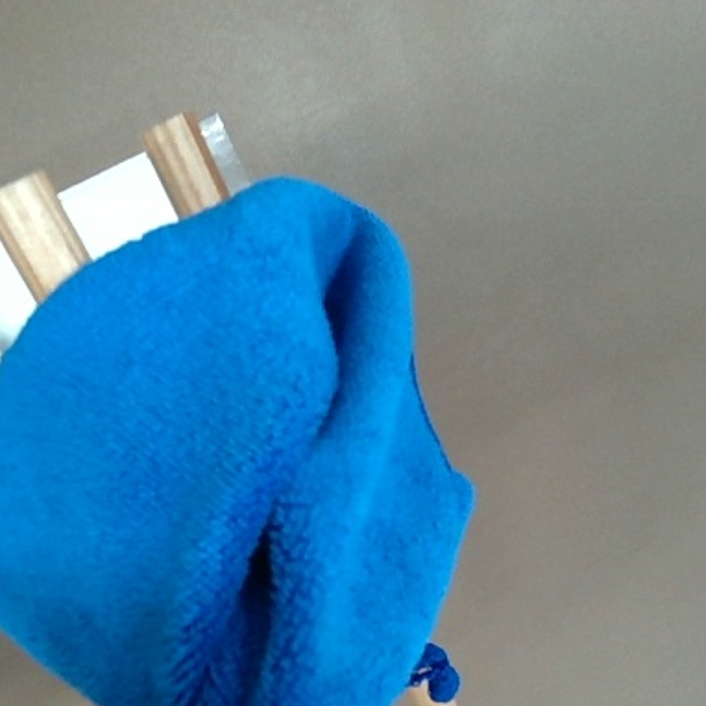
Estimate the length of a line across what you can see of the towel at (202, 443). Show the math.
Actual size: about 8.6 cm
Edges: (70, 280), (402, 689)
Size in the image = sqrt((402 - 70)^2 + (689 - 280)^2) = 527 px
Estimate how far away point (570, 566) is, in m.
0.386
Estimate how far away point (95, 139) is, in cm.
26.3
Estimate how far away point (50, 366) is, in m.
0.120
